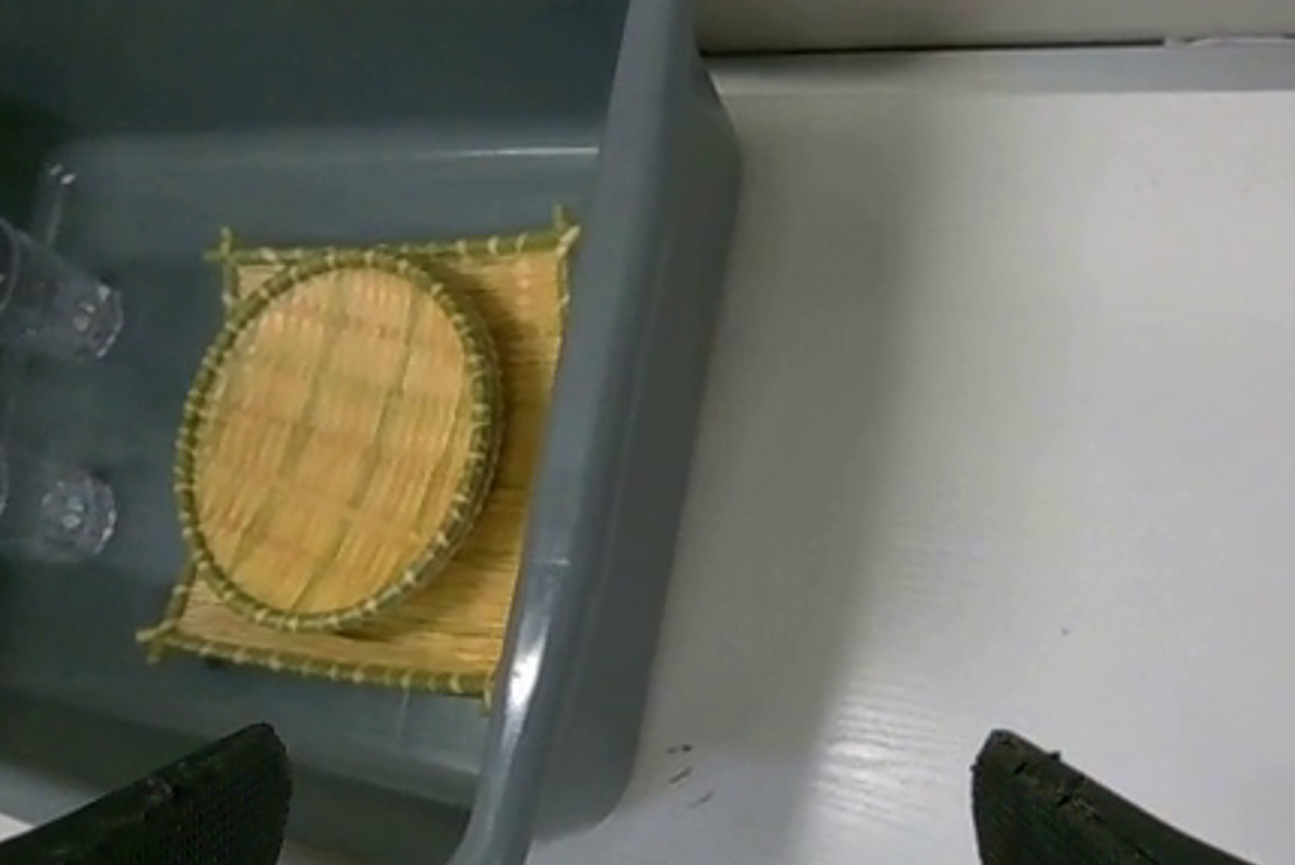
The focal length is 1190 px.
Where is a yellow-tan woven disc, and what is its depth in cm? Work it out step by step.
Location: (341, 411)
Opposite edges: (338, 254), (338, 625)
Size in pixels = 625 - 254 = 371 px
Real size ≈ 17.4 cm
Distance from the camera = focal length · real size / size in pixels = 1190 · 17.4 / 371 = 55.8 cm
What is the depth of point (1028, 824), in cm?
12.4
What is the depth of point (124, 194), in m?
0.666
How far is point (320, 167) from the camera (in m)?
0.606
